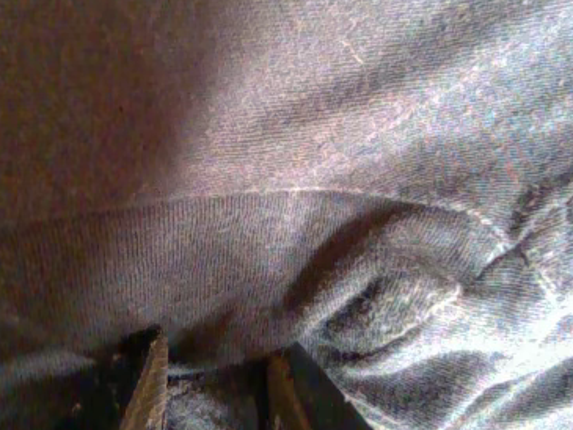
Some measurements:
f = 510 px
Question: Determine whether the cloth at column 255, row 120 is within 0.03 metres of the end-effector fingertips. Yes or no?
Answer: no

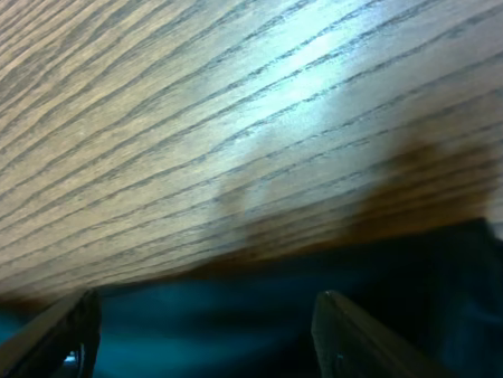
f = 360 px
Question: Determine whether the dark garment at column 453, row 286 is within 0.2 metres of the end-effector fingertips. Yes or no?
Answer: yes

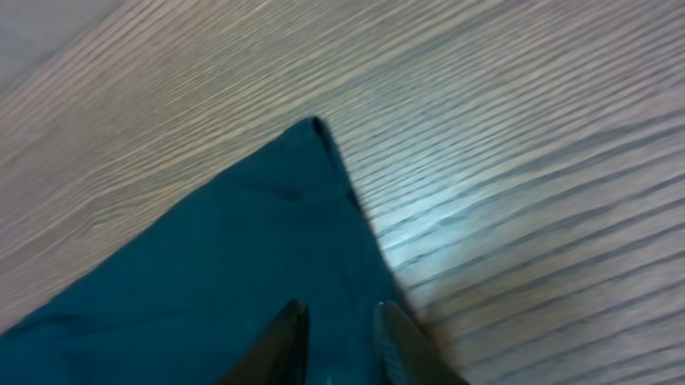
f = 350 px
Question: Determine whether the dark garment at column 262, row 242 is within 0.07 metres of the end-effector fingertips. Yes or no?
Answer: no

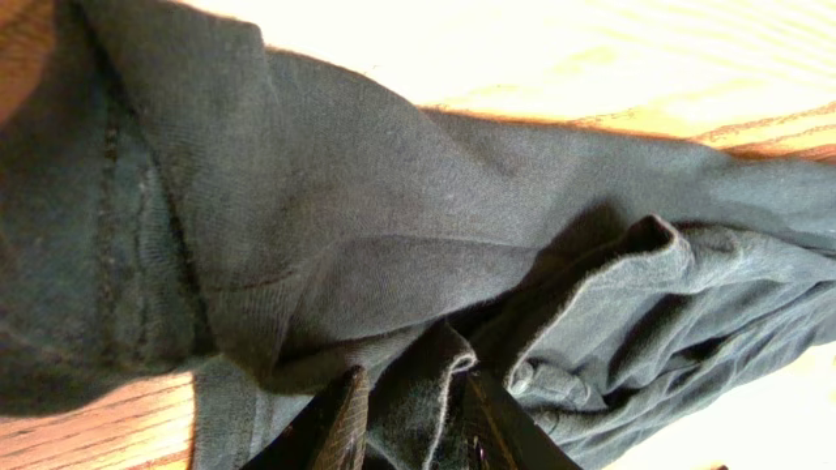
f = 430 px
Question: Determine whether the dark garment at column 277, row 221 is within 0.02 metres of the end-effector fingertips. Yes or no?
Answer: no

